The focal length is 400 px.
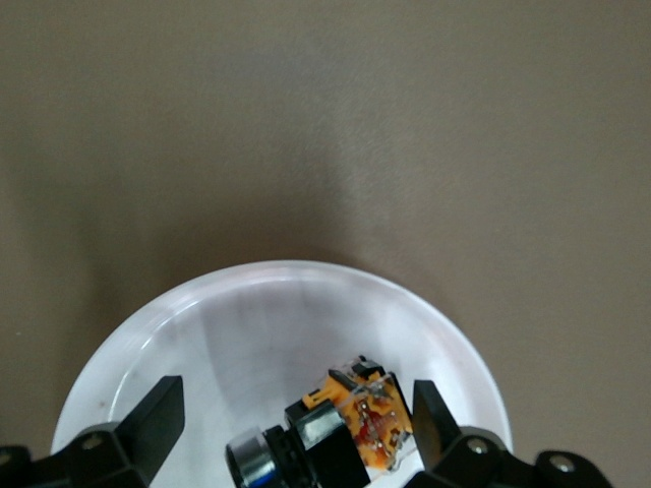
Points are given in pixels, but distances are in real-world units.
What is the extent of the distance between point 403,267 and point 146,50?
13.5 cm

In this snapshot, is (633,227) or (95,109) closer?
(95,109)

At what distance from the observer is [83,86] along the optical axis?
0.152m

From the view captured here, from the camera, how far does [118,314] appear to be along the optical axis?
0.164 m

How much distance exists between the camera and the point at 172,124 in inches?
6.14

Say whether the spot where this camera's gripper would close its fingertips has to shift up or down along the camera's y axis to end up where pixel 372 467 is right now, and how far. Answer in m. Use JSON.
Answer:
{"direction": "down", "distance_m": 0.023}

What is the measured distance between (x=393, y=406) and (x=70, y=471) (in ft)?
0.341

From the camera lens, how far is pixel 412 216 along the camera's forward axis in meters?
0.168

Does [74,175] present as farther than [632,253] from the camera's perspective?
No

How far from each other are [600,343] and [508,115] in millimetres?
113

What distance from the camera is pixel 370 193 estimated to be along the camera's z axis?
6.51 inches

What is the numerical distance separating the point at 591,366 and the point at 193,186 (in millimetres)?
196

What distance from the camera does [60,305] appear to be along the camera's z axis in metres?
0.161

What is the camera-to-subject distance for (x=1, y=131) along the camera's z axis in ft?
0.497

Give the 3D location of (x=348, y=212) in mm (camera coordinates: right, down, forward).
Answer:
(9, -14, 166)

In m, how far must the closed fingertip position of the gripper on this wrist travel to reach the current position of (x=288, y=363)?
0.012

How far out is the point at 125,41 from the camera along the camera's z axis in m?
0.151

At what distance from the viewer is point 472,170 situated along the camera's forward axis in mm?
167

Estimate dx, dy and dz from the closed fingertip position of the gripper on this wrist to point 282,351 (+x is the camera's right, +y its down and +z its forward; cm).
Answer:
(-0.9, -1.5, 0.4)

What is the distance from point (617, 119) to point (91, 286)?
234 millimetres

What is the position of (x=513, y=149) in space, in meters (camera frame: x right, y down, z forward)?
(0.079, -0.041, 0.167)

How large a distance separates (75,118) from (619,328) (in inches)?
9.92

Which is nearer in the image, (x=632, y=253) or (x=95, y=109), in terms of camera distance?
(x=95, y=109)

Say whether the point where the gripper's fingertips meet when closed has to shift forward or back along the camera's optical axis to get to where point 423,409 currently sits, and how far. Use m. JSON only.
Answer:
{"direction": "back", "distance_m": 0.033}

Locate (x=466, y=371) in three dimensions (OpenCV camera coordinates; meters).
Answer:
(0.058, 0.053, 0.164)
